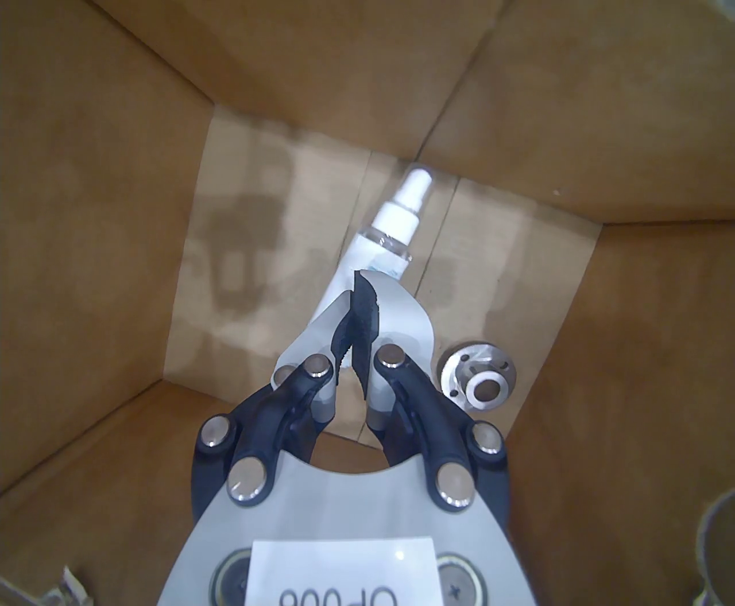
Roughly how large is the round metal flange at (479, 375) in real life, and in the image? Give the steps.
Real span ≈ 5.7 cm
Opposite edges: (439, 378), (516, 373)
Span in the image = √((516 − 439)² + (378 − 373)²) = 77 px
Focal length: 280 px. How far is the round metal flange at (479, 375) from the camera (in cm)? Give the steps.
Depth = focal length × real span ÷ span in the image = 280 × 5.7 ÷ 77 = 20.7 cm
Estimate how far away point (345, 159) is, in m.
0.186
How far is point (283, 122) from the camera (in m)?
0.182
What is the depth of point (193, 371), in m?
0.226
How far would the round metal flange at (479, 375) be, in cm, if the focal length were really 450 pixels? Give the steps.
Depth = focal length × real span ÷ span in the image = 450 × 5.7 ÷ 77 = 33.3 cm
